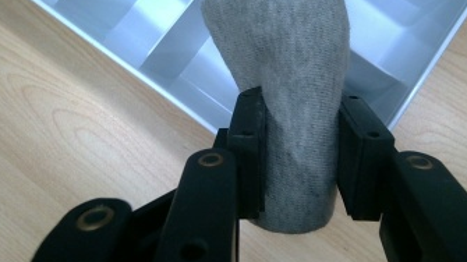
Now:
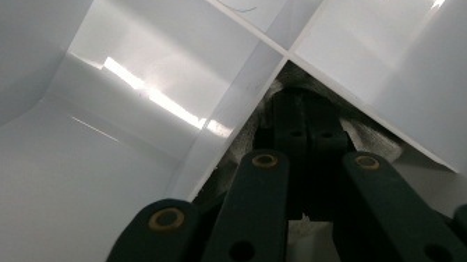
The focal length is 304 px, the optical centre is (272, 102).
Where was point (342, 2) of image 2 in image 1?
hidden
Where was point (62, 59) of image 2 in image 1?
[194, 55]
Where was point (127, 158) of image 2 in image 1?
[218, 109]
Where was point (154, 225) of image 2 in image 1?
on the gripper
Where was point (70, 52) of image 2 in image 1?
[198, 52]
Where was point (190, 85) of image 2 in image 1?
hidden
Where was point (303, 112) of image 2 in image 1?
on the gripper
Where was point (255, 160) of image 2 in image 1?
on the gripper
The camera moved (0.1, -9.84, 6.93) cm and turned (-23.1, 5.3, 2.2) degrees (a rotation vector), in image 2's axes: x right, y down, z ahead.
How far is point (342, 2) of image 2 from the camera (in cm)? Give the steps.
In image 1: hidden, so can't triangulate
Estimated depth ≈ 12.0 cm
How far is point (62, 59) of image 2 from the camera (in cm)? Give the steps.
In image 1: (194, 55)
Lens distortion: small
With the camera's turn undone = (194, 55) rotated by (23.1, -5.3, -2.2) degrees = (142, -87)
Parallax in y = -87 - 59 = -146 px
Pixels from centre = -87 - 102 = -189 px
Depth = (focal length · move down - pixels from centre · move ahead) / parallax = (304 · (-9.84) - (-189) · 6.93) / (-146) = (-2991.36 - (-1309.77)) / (-146) = -1681.59 / (-146) = 11.5 cm
